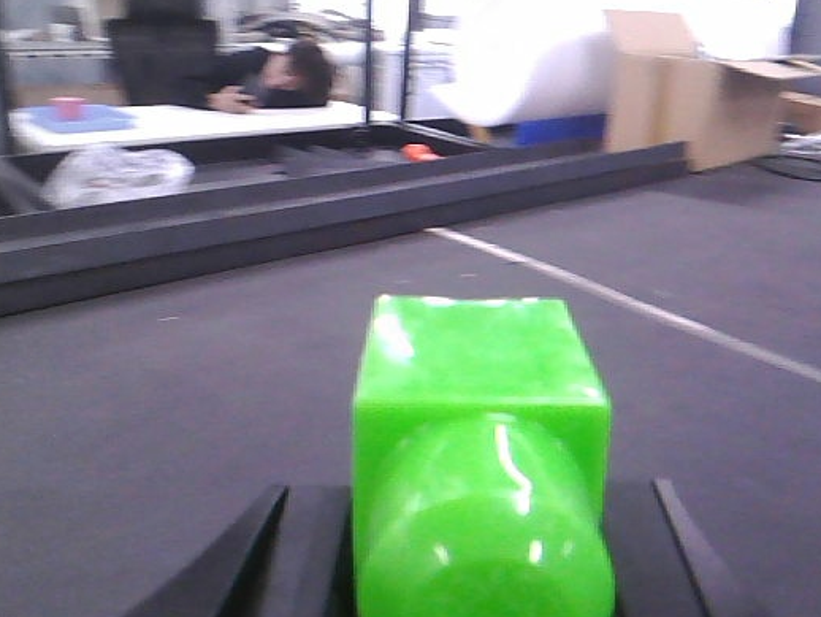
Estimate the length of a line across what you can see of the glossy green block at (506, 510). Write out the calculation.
Physical size ≈ 3.2 cm
Edge pixels: (352, 510), (603, 510)
Size in pixels = 603 - 352 = 251 px
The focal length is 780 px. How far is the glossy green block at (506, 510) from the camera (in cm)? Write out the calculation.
Depth = focal length · physical size / size in pixels = 780 · 3.2 / 251 = 9.9 cm
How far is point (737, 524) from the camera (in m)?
0.60
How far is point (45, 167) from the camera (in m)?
1.75
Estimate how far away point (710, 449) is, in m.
0.70
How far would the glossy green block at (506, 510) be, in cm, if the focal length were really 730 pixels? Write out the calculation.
Depth = focal length · physical size / size in pixels = 730 · 3.2 / 251 = 9.3 cm
